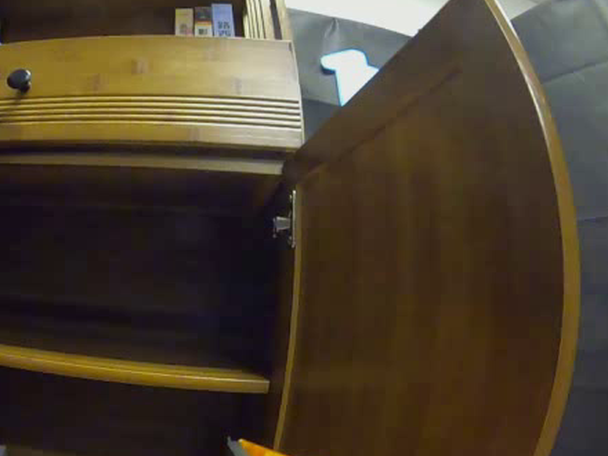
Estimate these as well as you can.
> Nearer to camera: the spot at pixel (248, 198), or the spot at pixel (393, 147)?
The spot at pixel (393, 147).
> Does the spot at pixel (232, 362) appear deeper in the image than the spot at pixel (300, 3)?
No.
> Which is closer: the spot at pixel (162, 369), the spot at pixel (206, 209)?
The spot at pixel (162, 369).
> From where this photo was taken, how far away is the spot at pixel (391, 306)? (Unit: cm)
Approximately 24.1 centimetres.
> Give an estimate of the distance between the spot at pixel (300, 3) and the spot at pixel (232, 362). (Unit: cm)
Approximately 130.9 centimetres.
